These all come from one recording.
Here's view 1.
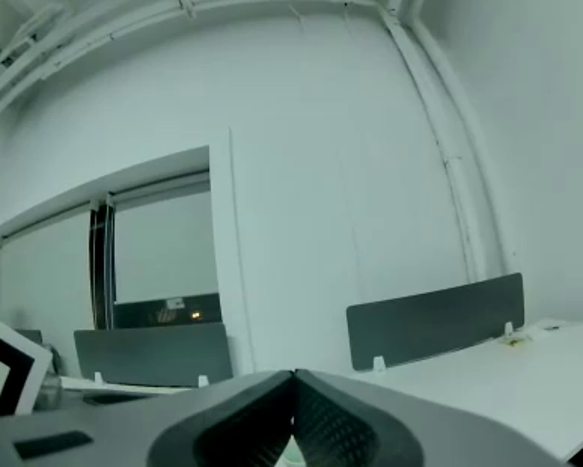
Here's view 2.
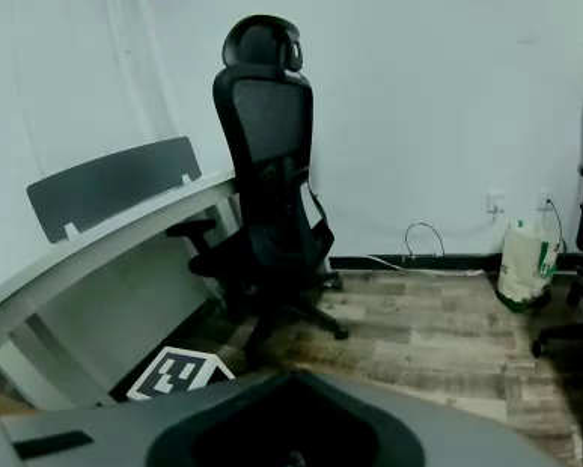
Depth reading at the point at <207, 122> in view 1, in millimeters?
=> 1057 millimeters
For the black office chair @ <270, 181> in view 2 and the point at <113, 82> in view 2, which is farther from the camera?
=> the point at <113, 82> in view 2
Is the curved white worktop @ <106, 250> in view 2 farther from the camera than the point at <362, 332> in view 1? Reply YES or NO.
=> NO
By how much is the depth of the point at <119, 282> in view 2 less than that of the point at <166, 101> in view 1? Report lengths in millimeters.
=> 192 millimeters
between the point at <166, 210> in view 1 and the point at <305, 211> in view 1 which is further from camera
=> the point at <166, 210> in view 1
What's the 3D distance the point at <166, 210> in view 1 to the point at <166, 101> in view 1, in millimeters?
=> 608 millimeters
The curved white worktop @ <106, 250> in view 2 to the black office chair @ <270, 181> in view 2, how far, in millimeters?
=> 517 millimeters
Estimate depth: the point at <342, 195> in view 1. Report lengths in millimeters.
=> 957 millimeters
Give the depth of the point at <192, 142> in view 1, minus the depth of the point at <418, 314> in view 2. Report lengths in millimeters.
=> 145 millimeters
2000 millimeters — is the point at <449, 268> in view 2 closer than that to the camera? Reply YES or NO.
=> YES
